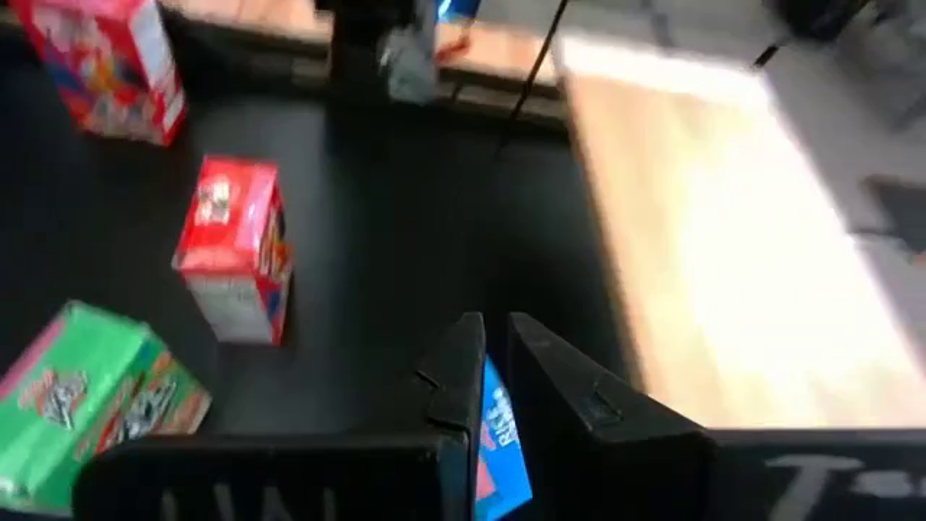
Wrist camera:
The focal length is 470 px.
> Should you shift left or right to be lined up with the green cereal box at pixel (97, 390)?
left
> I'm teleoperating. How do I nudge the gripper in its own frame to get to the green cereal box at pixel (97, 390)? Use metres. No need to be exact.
0.16 m left, then 0.06 m down, then 0.06 m forward
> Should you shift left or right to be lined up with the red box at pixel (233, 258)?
left
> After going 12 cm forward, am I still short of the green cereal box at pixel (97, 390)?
no
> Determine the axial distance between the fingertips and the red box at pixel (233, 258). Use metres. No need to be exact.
approximately 0.12 m
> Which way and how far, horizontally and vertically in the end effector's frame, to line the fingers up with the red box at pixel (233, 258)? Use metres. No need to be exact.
0.12 m left, then 0.03 m down
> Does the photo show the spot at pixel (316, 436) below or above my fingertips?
below
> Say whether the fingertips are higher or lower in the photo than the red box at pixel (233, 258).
lower
